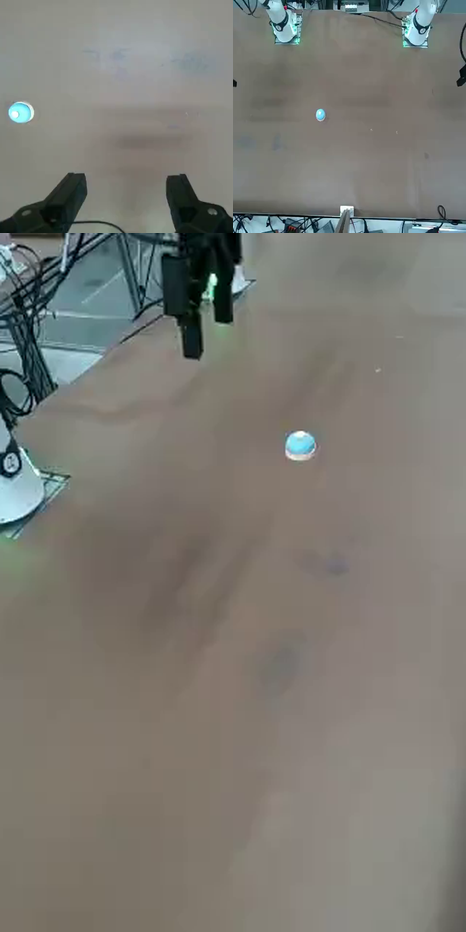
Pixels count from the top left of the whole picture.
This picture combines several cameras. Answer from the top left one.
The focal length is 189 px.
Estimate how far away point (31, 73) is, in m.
0.535
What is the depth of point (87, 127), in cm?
57.4
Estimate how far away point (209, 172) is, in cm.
61.5
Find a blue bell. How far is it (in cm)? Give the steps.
Location: (20, 111)
Edges: (21, 101), (21, 123)
Size in pixels = 123 - 101 = 22 px
Real size ≈ 6.2 cm
Depth = focal length * real size / size in pixels = 189 * 6.2 / 22 = 53.3 cm
